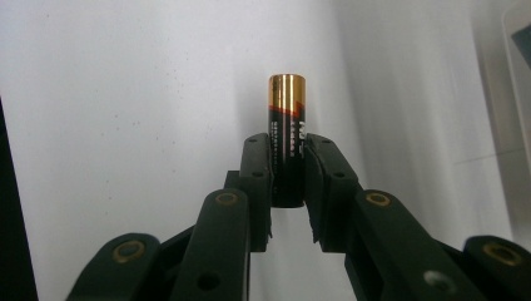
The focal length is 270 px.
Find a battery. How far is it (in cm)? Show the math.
Pixel: (286, 84)
Endpoints: (286, 74), (286, 207)
Size in pixels = 207 - 74 = 133 px
Actual size: about 4.6 cm
Distance from the camera = focal length * actual size / size in pixels = 270 * 4.6 / 133 = 9.3 cm
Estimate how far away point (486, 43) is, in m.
0.138
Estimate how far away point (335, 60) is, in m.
0.136
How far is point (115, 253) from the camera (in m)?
0.056
